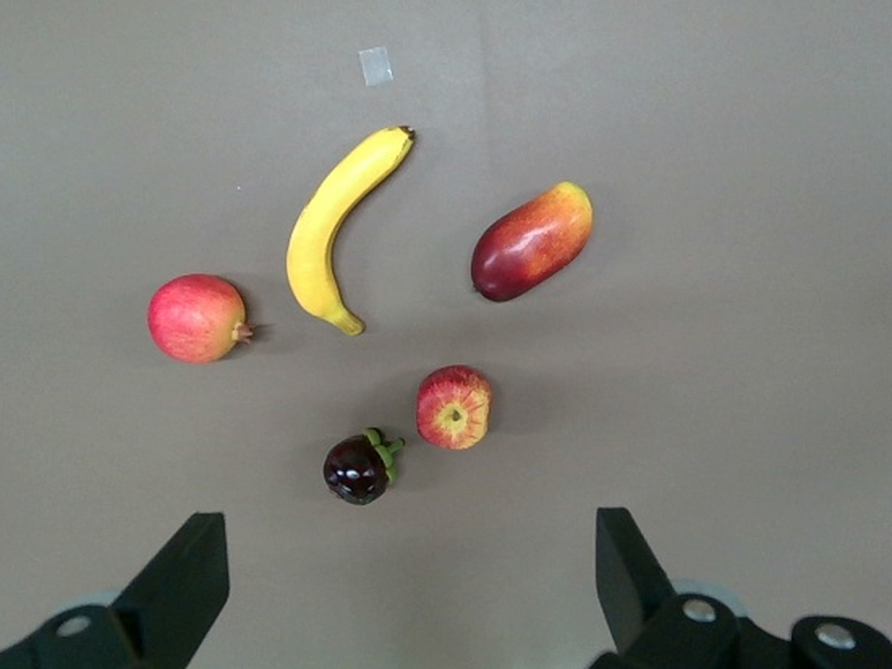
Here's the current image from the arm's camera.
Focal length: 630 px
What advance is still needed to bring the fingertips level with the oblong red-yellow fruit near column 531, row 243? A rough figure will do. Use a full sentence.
To be level with the oblong red-yellow fruit near column 531, row 243, the gripper must still advance 35 cm.
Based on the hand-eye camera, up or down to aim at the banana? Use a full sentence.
In the gripper's camera frame, the direction toward the banana is up.
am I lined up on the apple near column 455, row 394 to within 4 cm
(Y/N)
N.
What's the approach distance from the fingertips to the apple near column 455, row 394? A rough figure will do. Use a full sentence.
To be level with the apple near column 455, row 394, the gripper must still advance 36 cm.
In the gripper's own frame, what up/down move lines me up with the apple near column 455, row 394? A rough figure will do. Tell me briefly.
It's 6 cm down in the gripper's frame.
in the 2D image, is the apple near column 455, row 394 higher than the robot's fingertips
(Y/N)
Y.
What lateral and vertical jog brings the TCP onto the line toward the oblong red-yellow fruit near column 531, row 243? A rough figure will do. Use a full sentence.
To face the oblong red-yellow fruit near column 531, row 243 head-on, the hand should translate 7 cm to the right and 7 cm up.
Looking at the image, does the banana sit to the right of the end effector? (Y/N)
N.
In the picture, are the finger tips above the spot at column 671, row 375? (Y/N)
N.
